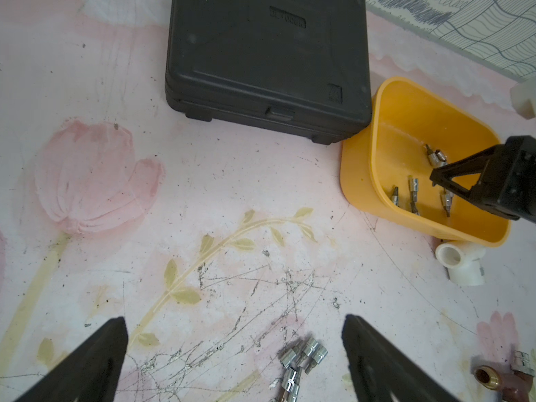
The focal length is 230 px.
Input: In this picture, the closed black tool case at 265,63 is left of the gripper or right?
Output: Hmm, right.
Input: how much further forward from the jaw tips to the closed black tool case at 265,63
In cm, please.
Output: About 19.6cm along the axis.
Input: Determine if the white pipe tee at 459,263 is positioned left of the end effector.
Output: no
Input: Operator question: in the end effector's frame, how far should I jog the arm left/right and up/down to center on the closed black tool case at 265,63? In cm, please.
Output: Move 3.1cm to the right and 9.8cm up.
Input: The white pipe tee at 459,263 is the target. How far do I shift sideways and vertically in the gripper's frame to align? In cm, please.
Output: Shift 31.1cm to the right and 12.9cm down.
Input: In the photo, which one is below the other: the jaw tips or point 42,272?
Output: The jaw tips appear below point 42,272 in the photo.
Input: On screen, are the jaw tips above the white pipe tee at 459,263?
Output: No.
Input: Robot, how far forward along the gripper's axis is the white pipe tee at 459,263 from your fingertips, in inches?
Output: Something like 7.2in.
